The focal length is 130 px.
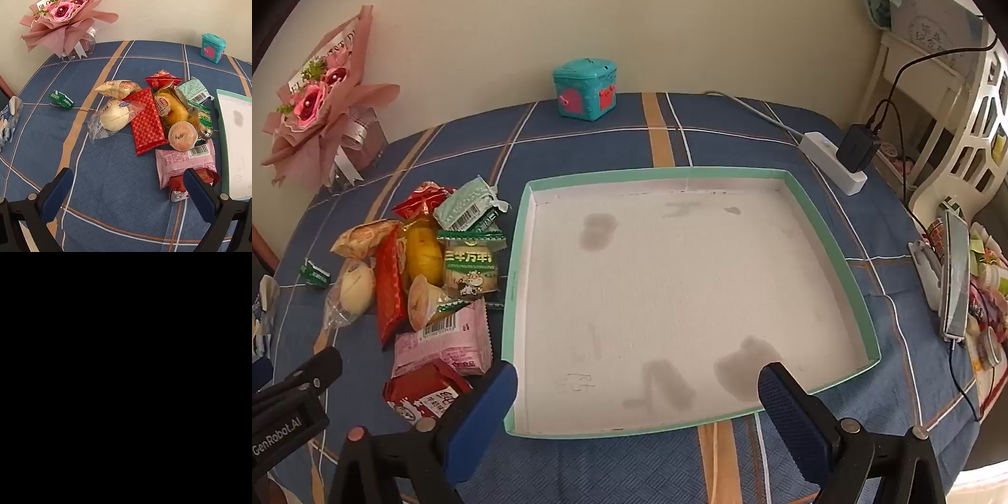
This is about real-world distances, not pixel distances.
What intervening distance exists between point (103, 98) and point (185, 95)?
0.180 meters

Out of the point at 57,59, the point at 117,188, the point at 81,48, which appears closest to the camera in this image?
the point at 117,188

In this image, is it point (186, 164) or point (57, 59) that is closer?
point (186, 164)

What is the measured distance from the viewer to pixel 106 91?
227mm

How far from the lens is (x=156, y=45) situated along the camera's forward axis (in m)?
0.404

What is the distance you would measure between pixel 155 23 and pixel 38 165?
587 mm

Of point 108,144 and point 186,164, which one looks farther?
point 108,144

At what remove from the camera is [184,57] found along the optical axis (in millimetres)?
346

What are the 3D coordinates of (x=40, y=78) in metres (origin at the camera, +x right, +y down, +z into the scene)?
(-0.357, -0.203, 0.431)

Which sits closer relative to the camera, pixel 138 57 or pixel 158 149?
pixel 158 149

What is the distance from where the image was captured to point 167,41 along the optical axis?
1.358 ft

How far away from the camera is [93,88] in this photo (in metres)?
0.322

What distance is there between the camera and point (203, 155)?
16.8 cm

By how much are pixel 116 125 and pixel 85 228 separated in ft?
0.617

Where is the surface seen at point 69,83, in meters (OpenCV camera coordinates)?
(-0.175, -0.134, 0.359)

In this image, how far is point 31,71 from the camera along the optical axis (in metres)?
0.471

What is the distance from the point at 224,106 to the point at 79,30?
456 millimetres

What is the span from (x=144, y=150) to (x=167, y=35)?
452 mm

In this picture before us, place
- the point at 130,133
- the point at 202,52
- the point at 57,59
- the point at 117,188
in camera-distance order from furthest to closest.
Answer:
the point at 57,59 > the point at 202,52 > the point at 130,133 > the point at 117,188

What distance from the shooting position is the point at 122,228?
0.513 ft

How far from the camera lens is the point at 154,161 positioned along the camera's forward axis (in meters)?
0.208

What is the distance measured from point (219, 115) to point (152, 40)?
1.307 ft

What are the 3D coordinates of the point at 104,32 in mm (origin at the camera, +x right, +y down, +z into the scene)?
(-91, -398, 445)
